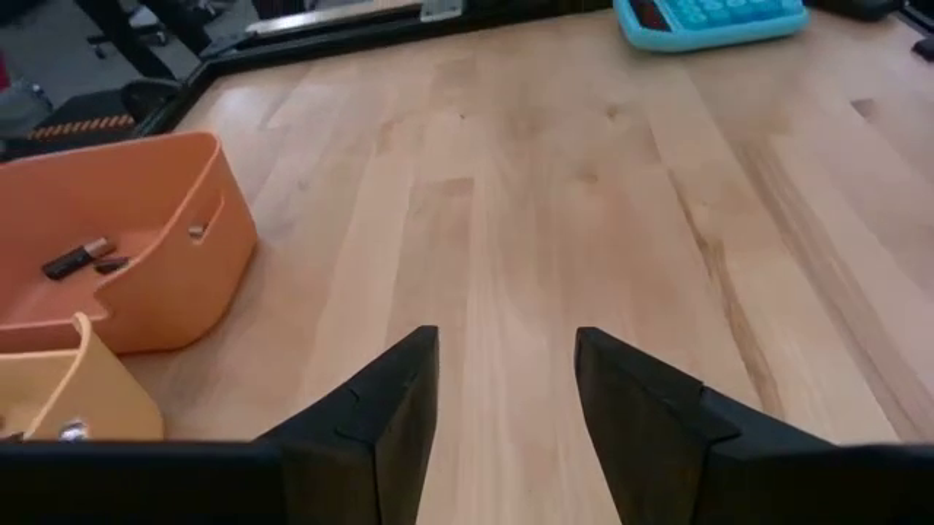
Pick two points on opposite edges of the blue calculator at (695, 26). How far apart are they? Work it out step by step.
True size ≈ 15.1 cm
Edge pixels: (622, 26), (801, 26)
Size in the image = 801 − 622 = 179 px
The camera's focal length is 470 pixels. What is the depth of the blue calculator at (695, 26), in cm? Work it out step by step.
Distance from the camera = focal length × true size ÷ size in the image = 470 × 15.1 ÷ 179 = 39.6 cm
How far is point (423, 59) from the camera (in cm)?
52.8
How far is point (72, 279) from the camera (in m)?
0.369
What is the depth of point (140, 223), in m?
0.375
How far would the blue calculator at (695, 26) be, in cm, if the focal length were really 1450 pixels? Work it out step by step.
Distance from the camera = focal length × true size ÷ size in the image = 1450 × 15.1 ÷ 179 = 122.3 cm
